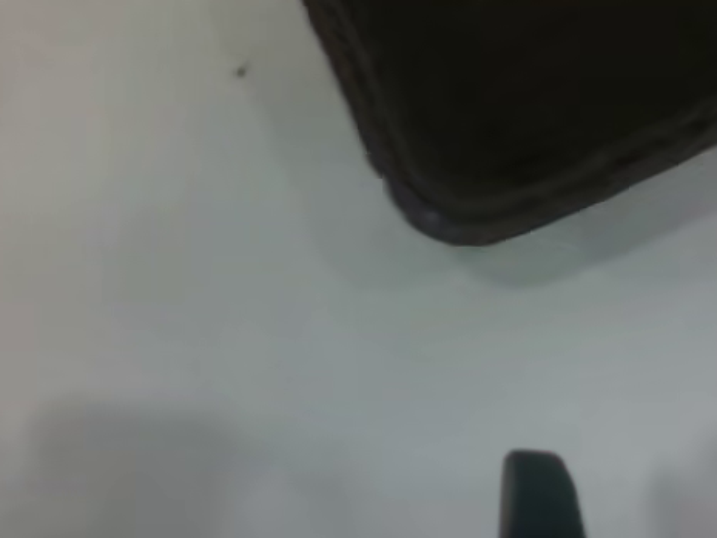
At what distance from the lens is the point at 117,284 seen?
1.574 feet

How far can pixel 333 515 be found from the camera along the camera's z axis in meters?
0.423

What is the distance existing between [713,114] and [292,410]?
0.751 ft

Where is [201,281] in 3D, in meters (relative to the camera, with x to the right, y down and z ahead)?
(-0.078, 0.006, 0.467)

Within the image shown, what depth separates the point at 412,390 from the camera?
42.4 cm

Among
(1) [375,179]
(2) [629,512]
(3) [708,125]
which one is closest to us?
(3) [708,125]

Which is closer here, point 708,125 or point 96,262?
point 708,125

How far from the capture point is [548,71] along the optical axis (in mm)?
425

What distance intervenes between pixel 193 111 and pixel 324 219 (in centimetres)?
9.5

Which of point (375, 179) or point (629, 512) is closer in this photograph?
point (629, 512)

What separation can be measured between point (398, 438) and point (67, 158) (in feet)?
0.768

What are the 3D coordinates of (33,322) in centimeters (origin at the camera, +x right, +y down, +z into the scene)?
(-16.8, 2.8, 48.9)

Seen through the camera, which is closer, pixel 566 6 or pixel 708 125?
pixel 708 125

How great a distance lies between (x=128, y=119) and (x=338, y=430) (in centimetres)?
20.1

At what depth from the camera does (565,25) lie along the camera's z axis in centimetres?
42.9

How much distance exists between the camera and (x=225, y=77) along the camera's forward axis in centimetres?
48.7

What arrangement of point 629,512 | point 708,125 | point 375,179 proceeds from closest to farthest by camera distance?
point 708,125
point 629,512
point 375,179

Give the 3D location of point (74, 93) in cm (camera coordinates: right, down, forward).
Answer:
(-15.2, -9.4, 51.0)

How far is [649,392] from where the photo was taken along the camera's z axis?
15.52 inches

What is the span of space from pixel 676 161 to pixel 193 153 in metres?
0.253

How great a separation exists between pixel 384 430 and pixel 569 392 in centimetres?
8.4

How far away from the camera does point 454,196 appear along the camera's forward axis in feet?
1.086

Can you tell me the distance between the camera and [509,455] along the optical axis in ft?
1.327
